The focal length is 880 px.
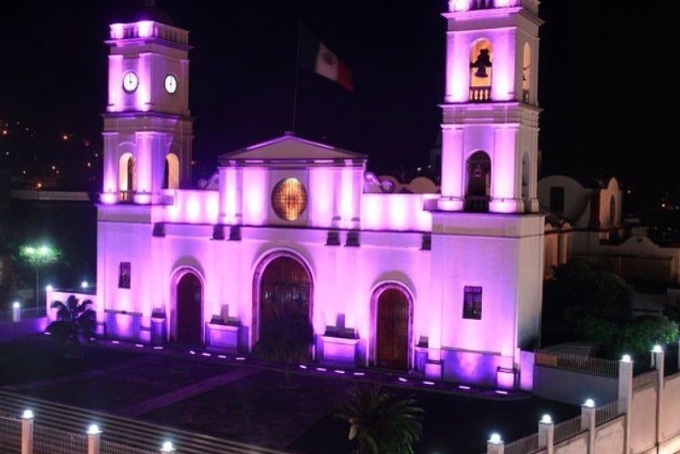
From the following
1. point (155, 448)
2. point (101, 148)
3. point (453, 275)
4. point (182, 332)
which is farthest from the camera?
point (101, 148)

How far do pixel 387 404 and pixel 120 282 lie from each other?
18.9 metres

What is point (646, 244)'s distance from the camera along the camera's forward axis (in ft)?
126

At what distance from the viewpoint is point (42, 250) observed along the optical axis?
137 feet

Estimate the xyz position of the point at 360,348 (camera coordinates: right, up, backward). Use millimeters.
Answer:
(694, -4040, -29083)

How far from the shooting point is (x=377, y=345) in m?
29.0

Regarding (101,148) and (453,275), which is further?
(101,148)

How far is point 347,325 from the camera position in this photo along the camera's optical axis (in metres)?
29.3

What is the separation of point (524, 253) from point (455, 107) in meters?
5.04

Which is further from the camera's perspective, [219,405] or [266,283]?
[266,283]

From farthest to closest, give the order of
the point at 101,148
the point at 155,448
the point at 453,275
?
the point at 101,148
the point at 453,275
the point at 155,448

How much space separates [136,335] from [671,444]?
19.2 meters

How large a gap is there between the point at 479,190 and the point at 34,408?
14.8 metres

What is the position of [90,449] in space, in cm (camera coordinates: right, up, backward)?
(-525, -468, -1840)

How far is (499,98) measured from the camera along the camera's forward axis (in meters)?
26.9

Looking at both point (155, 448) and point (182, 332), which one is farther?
point (182, 332)

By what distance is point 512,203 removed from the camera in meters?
26.5

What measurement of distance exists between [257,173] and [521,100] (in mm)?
9667

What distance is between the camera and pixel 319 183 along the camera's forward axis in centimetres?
2995

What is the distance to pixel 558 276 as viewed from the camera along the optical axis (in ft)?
105

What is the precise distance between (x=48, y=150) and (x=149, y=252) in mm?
42722

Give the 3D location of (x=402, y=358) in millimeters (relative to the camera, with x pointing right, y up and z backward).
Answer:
(2055, -4321, -28698)

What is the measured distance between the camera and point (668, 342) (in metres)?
26.6
